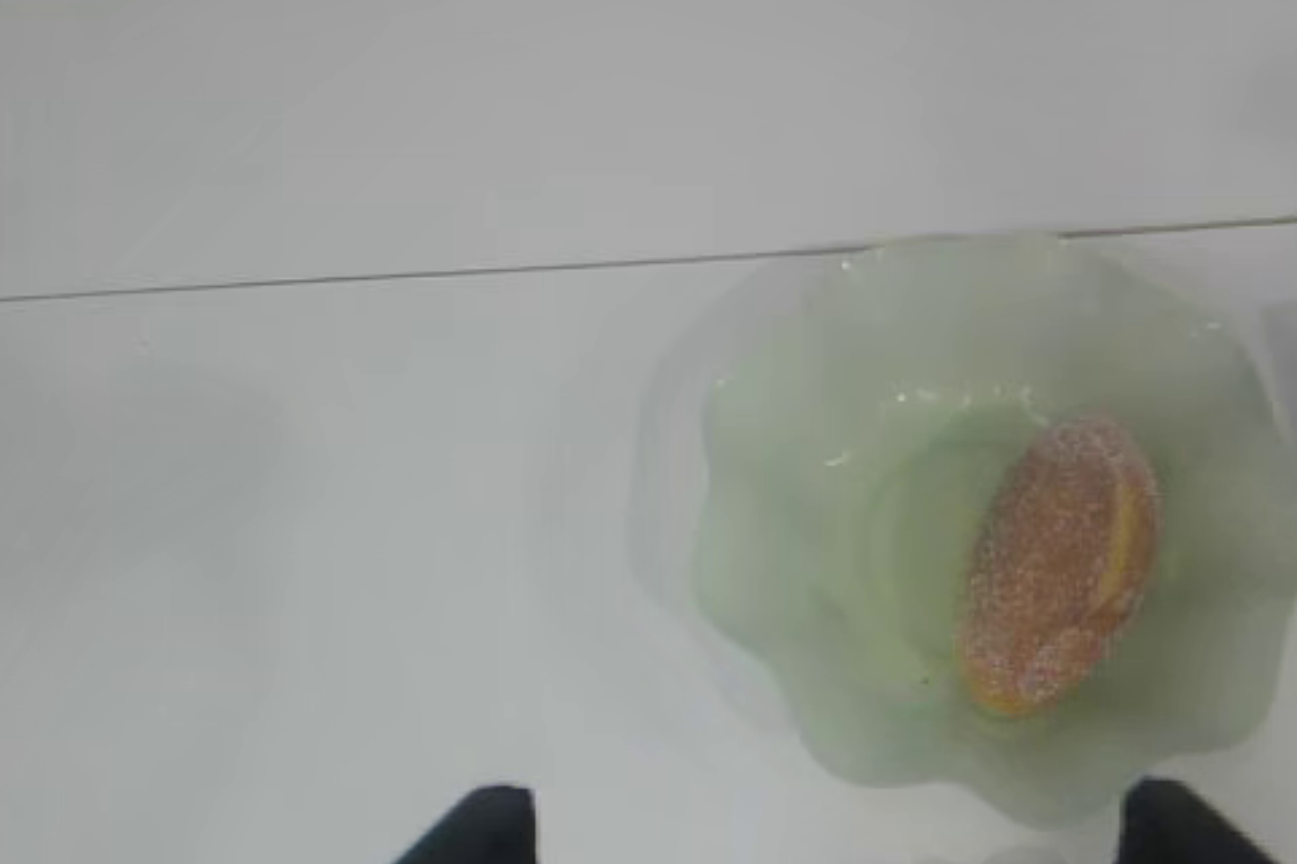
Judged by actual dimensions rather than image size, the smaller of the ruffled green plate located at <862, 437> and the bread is the bread.
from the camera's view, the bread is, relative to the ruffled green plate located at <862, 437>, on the right.
